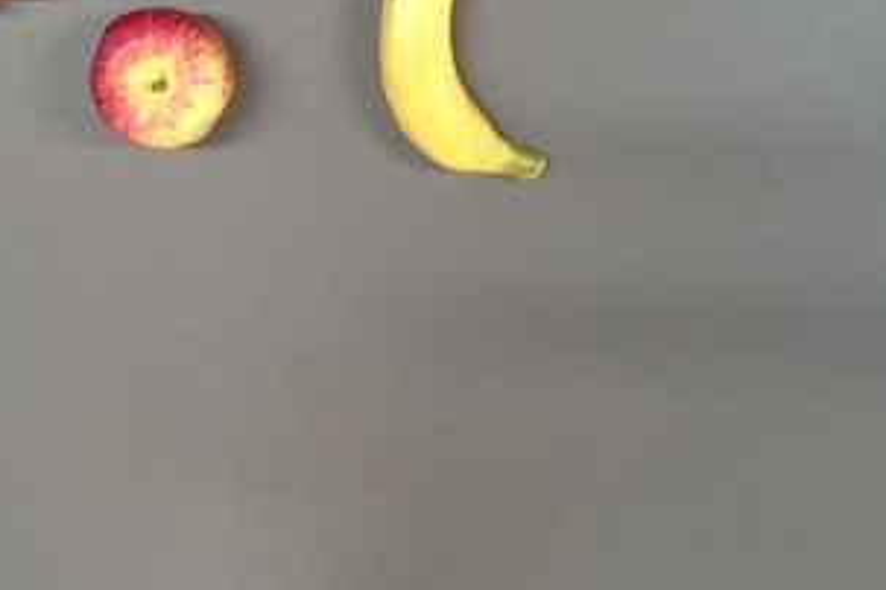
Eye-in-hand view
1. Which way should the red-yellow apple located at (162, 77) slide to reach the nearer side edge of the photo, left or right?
left
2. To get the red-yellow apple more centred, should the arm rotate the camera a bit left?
yes
